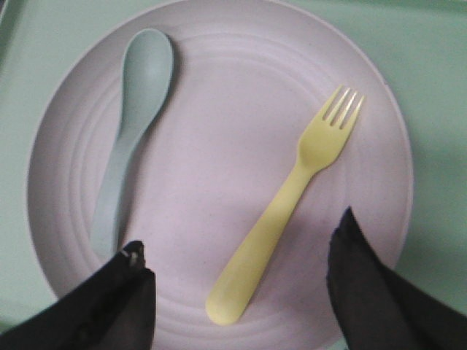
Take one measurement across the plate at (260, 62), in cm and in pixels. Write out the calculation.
Real span ≈ 22.5 cm
Edges: (28, 175), (412, 175)
Span in the image = 412 − 28 = 384 px
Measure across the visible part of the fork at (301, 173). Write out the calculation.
Real span ≈ 16.3 cm
Edges: (212, 321), (353, 90)
Span in the image = √((353 − 212)² + (321 − 90)²) = 271 px
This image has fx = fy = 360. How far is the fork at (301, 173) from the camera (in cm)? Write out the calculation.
Distance from the camera = focal length × real span ÷ span in the image = 360 × 16.3 ÷ 271 = 21.7 cm
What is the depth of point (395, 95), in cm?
23.2
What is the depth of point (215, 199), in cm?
23.2
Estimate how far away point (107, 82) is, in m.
0.251
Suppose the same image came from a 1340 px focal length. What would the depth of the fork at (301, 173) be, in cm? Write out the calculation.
Distance from the camera = focal length × real span ÷ span in the image = 1340 × 16.3 ÷ 271 = 80.6 cm
